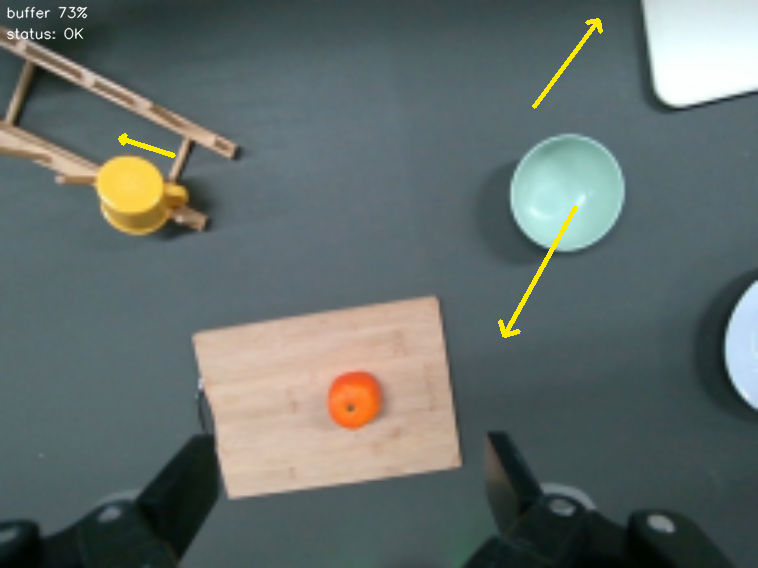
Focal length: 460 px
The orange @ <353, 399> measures 6.6 centimeters across.
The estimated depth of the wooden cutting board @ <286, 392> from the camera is 62.1 centimeters.
